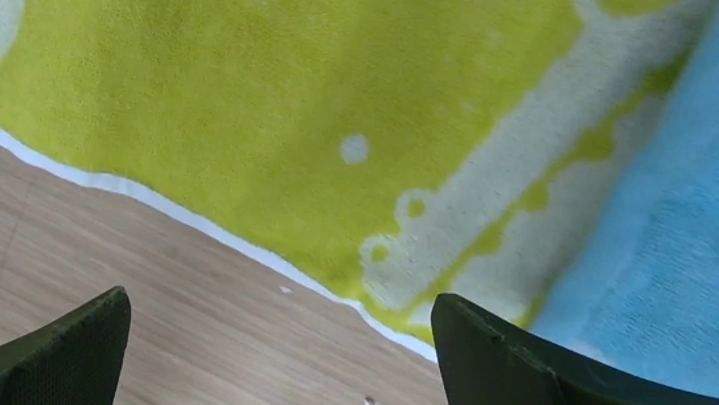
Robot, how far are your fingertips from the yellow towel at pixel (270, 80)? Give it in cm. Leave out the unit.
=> 7
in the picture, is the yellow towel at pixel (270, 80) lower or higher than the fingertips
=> higher
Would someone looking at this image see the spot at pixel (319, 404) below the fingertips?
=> yes
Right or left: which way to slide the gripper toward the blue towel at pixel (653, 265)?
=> right
